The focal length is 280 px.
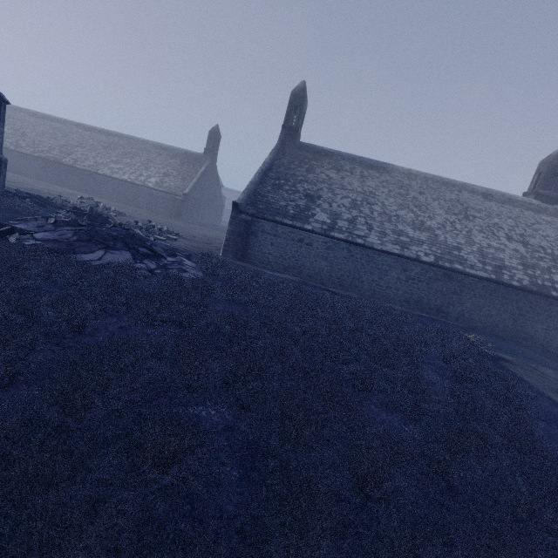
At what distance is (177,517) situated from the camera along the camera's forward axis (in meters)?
2.18

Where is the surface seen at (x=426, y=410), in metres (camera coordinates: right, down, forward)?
(2.60, 2.31, 4.90)

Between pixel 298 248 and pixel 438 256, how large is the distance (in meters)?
7.82

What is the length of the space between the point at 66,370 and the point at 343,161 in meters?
20.9

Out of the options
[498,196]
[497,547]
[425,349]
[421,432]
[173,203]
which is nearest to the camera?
[497,547]

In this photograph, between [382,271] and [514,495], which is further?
[382,271]

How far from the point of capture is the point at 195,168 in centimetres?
3631

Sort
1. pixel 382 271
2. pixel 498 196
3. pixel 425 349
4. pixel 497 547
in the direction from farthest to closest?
pixel 498 196 → pixel 382 271 → pixel 425 349 → pixel 497 547

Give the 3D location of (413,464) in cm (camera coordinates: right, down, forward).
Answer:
(157, 217, 326)

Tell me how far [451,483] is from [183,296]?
5.94 meters

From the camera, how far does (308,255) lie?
1631 centimetres

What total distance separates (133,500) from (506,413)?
21.0 ft

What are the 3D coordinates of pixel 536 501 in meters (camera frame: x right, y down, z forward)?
(3.05, 2.64, 3.30)

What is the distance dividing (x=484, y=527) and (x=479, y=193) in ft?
75.1

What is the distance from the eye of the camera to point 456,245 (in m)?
16.3

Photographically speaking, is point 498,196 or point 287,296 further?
point 498,196

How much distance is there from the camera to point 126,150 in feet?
122

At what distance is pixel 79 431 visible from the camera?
2.63 meters

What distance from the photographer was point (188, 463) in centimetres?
264

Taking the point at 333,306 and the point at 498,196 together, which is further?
the point at 498,196

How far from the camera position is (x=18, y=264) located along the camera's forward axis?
569 centimetres

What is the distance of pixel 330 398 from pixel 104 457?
3.04 m

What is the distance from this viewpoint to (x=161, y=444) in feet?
8.58
